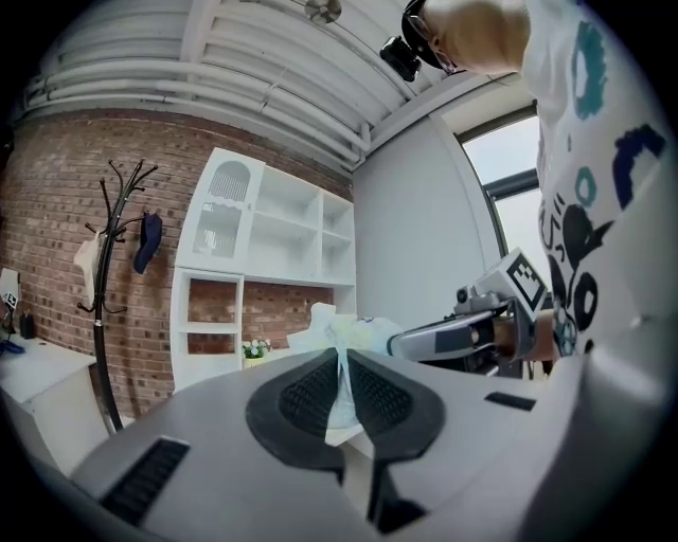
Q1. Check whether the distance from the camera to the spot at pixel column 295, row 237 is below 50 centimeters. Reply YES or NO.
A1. NO

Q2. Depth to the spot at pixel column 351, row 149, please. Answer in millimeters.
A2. 1393 millimeters

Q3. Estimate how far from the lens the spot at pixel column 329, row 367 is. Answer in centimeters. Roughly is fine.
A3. 10 centimeters

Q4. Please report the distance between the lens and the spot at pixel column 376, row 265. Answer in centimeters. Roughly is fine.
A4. 138 centimeters

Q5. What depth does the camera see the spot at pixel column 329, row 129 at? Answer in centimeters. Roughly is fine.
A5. 117 centimeters

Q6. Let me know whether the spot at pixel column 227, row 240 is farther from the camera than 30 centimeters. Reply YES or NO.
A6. YES

